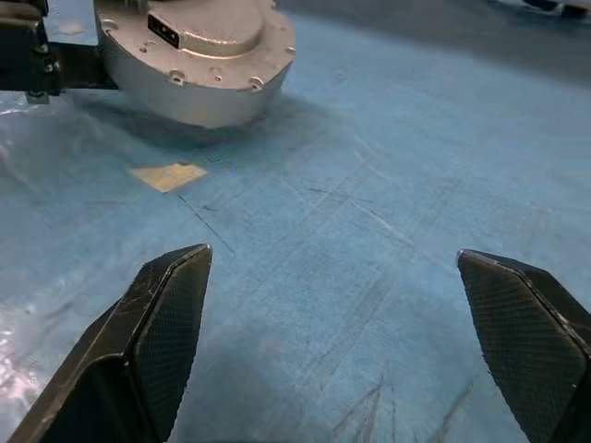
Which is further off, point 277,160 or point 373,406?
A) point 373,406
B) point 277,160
B
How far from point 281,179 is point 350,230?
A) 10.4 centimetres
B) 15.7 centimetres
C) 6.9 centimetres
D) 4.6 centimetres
D
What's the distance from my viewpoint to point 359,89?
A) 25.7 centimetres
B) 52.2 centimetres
A
